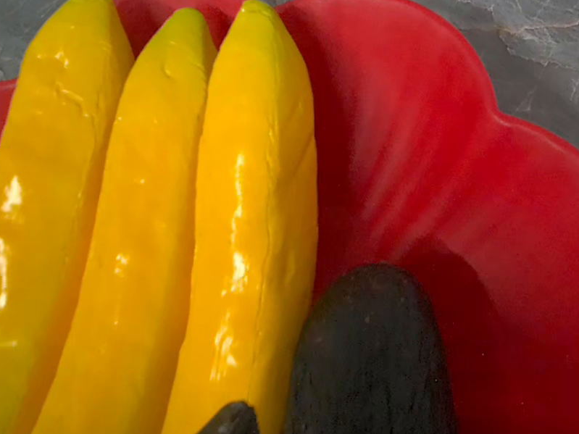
- Does the spot at pixel [223, 398] sit beyond the 3.9 inches mark from the camera? True or false?
- true
- Identify whichever of the spot at pixel [356, 202] and the spot at pixel [488, 213] lies farther from the camera.
- the spot at pixel [356, 202]
- For this photo, is the spot at pixel [201, 66] or the spot at pixel [390, 334] closer to the camera?
- the spot at pixel [390, 334]
- depth check: the spot at pixel [120, 170] beyond the spot at pixel [359, 306]? True or false?
- true
- From the spot at pixel [201, 66], how far is the spot at pixel [223, 398]?
- 4 inches
- If you measured straight from the spot at pixel [120, 170] to the spot at pixel [356, 202] with a ruler, what would you get?
- 3 inches
